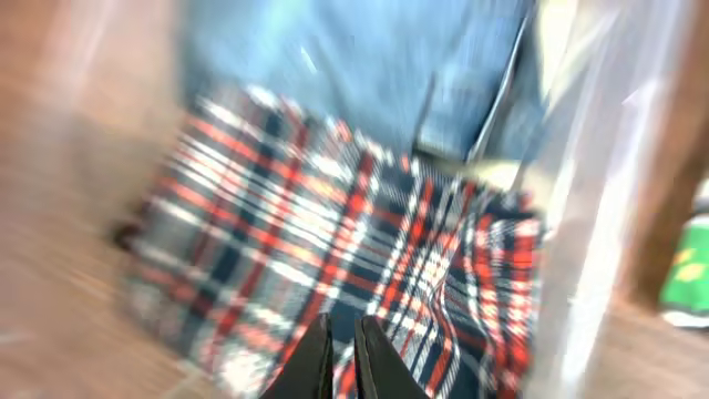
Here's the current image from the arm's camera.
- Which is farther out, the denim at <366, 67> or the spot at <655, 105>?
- The spot at <655, 105>.
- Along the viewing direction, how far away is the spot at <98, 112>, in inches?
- 14.1in.
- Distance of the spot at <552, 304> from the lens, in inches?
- 9.7in.
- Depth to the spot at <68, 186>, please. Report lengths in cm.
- 35.1cm.
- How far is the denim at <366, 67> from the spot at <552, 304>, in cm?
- 20.3cm.
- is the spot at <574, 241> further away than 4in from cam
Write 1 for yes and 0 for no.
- 1
